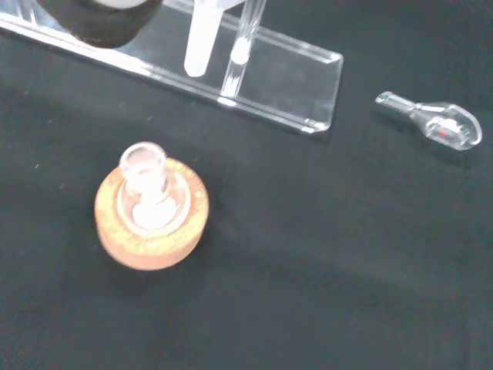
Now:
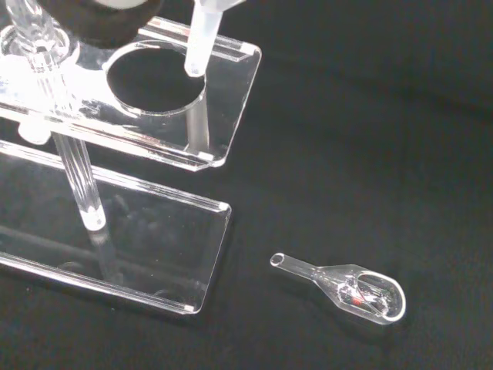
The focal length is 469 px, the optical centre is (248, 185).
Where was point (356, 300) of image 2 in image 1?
[441, 131]
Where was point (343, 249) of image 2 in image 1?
[428, 98]
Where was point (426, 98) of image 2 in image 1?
out of view
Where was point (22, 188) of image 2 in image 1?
[173, 27]
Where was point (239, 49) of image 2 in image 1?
out of view
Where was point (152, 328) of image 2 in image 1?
[292, 138]
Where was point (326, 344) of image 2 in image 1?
[421, 161]
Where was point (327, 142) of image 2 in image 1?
[408, 19]
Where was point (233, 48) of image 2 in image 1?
out of view
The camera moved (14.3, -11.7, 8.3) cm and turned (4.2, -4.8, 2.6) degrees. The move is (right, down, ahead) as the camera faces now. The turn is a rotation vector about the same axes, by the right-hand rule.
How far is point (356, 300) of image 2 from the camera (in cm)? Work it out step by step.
Match in image 1: (441, 131)
Lens distortion: small
Corrected for the turn = (441, 131) rotated by (-4.2, 4.8, -2.6) degrees = (485, 154)
Shift in y = 154 - 300 = -146 px
Pixels from centre = 154 - 185 = -31 px
Depth = (focal length * move down - pixels from centre * move ahead) / shift = (469 * (-11.7) - (-31) * 8.3) / (-146) = (-5487.3 - (-257.3)) / (-146) = -5230 / (-146) = 35.8 cm
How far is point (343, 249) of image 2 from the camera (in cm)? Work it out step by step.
Match in image 1: (428, 98)
Lens distortion: small
Corrected for the turn = (428, 98) rotated by (-4.2, 4.8, -2.6) degrees = (469, 122)
Shift in y = 122 - 249 = -127 px
Pixels from centre = 122 - 185 = -63 px
Depth = (focal length * move down - pixels from centre * move ahead) / shift = (469 * (-11.7) - (-63) * 8.3) / (-127) = (-5487.3 - (-522.9)) / (-127) = -4964.4 / (-127) = 39.1 cm
